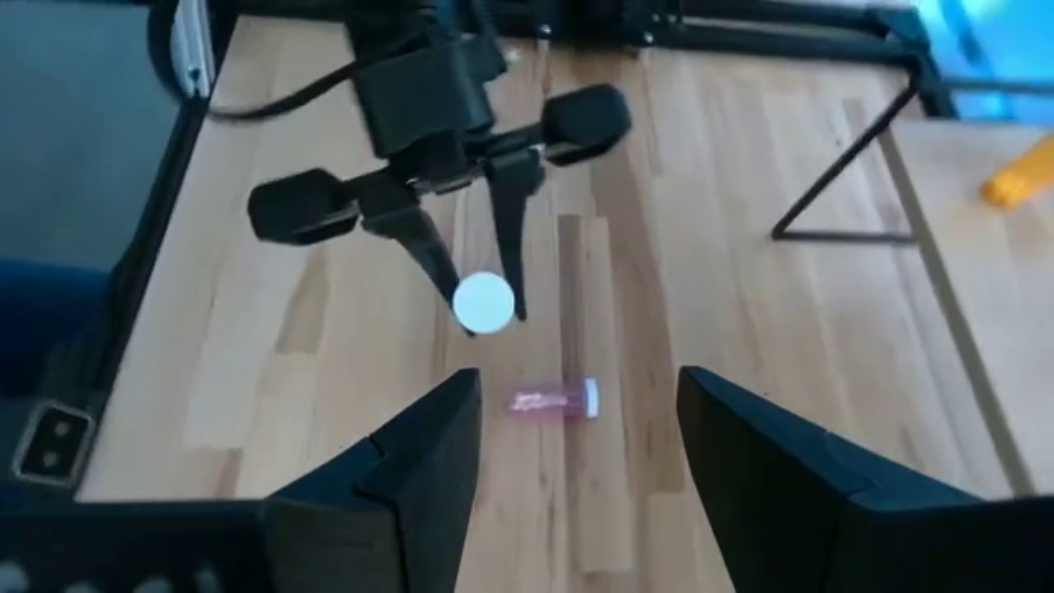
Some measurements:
If the pink bottle seen at (x=539, y=401) were pushed directly away from the yellow bottle seen at (x=1023, y=180), would it move to the left or right in the image?
left

Seen from the camera, does reaching the yellow bottle seen at (x=1023, y=180) from its left put the hand between the pink bottle seen at (x=539, y=401) and the yellow bottle seen at (x=1023, y=180)?
yes

